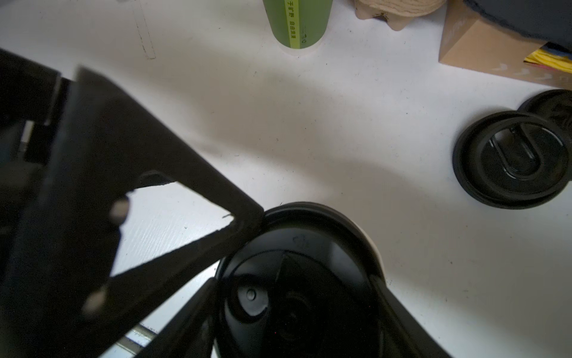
Input: In the camera image, which side of the round black plastic sip lid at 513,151, right or left, is the one farther from the gripper? Return JSON.
Output: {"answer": "right"}
Input: To get the cardboard box at 479,46 more centred, should the arm rotate the camera a bit right? Return JSON.
Output: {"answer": "yes"}
